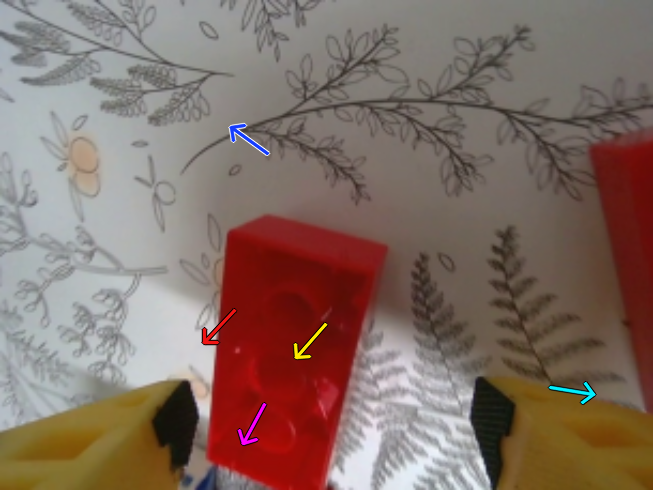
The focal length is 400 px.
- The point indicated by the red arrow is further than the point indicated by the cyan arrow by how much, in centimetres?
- 3.0 centimetres
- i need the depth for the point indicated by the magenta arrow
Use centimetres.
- 9.9 centimetres
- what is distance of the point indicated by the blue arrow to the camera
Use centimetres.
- 10.1 centimetres
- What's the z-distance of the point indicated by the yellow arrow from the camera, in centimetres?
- 8.8 centimetres
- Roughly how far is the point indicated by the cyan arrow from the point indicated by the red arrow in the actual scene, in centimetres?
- 10.5 centimetres
